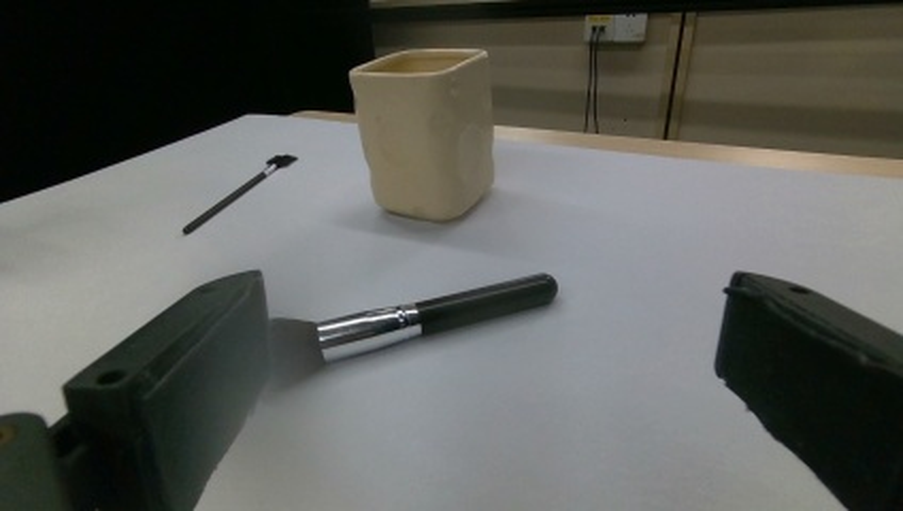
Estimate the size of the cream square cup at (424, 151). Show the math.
Actual span ≈ 13.5 cm
Edges: (417, 49), (430, 219)
Span in the image = √((430 − 417)² + (219 − 49)²) = 170 px
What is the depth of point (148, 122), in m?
1.004
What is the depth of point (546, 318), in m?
0.248
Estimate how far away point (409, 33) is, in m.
1.647
